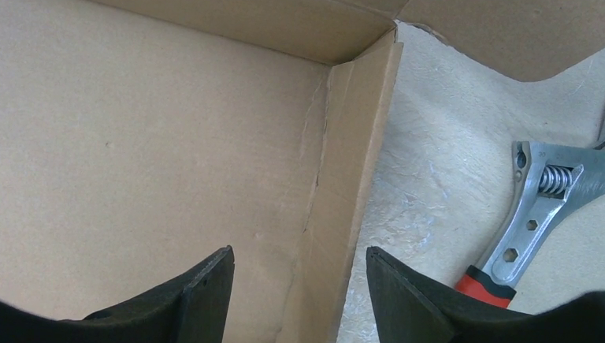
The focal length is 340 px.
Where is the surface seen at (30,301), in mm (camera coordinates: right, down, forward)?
(-162, 78, 200)

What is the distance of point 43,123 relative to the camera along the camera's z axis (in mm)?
191

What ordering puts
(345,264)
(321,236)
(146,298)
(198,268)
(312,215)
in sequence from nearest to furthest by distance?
1. (146,298)
2. (198,268)
3. (345,264)
4. (321,236)
5. (312,215)

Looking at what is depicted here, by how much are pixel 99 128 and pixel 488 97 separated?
0.722 ft

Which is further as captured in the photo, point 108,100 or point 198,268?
point 108,100

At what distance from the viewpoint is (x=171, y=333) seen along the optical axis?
75 millimetres

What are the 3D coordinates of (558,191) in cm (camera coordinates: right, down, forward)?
(14.1, 1.1, 18.5)

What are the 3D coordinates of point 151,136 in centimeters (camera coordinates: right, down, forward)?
(-8.5, -1.9, 19.3)

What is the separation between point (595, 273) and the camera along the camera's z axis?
20.1 cm

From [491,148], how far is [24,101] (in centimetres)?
26.5

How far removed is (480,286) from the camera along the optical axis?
18.7cm

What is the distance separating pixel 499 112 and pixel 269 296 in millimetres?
171

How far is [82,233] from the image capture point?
19.6 centimetres

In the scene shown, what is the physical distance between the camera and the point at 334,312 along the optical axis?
0.449 feet

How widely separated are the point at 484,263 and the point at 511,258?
19 millimetres

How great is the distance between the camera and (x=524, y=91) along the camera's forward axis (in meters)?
0.194

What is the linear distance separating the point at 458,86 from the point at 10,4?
24.9cm

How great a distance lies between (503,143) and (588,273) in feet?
0.316

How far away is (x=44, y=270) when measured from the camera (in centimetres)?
19.8

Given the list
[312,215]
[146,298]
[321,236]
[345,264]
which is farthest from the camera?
[312,215]

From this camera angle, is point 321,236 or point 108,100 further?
point 108,100

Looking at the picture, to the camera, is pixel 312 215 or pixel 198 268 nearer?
pixel 198 268

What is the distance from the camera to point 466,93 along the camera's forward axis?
193mm
